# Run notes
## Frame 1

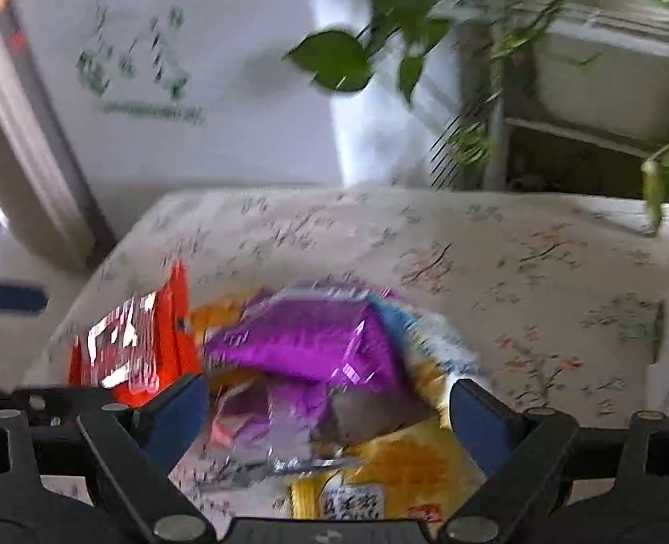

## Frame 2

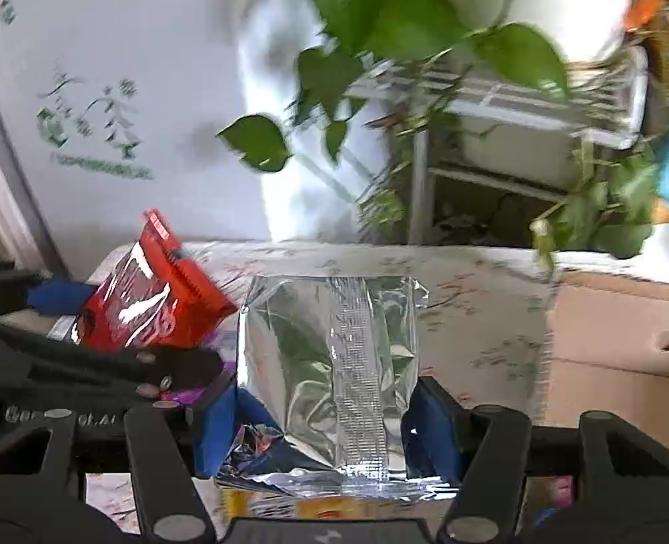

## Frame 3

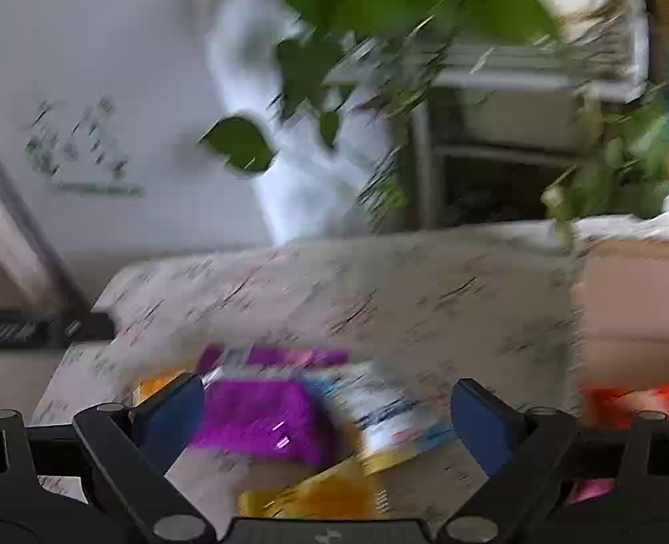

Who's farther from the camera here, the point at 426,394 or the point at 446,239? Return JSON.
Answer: {"value": "point at 446,239"}
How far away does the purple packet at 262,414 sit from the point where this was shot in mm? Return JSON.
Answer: {"value_mm": 285}
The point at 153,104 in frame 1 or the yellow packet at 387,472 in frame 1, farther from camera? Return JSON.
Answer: {"value": "point at 153,104 in frame 1"}
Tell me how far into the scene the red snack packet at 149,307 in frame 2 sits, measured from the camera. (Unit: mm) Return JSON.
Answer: {"value_mm": 192}
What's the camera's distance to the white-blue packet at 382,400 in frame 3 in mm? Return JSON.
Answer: {"value_mm": 278}
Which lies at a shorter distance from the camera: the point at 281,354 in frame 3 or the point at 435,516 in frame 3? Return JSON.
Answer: {"value": "point at 435,516 in frame 3"}
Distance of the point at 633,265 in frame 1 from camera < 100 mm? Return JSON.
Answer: {"value": false}
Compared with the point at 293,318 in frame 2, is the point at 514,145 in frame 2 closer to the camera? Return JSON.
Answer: {"value": false}
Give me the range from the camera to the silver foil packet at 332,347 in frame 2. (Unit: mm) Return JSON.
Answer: {"value_mm": 132}
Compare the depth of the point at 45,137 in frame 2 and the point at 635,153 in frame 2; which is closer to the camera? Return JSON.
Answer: {"value": "point at 635,153 in frame 2"}
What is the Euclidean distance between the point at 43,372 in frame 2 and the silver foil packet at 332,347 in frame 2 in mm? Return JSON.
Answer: {"value_mm": 84}
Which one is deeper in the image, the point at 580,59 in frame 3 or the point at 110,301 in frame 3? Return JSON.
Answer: {"value": "point at 110,301 in frame 3"}
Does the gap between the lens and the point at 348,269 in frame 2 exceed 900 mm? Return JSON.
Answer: {"value": false}
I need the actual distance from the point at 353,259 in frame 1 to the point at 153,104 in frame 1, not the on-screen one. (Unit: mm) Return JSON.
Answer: {"value_mm": 300}
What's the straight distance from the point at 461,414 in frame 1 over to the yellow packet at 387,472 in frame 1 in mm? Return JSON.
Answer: {"value_mm": 112}
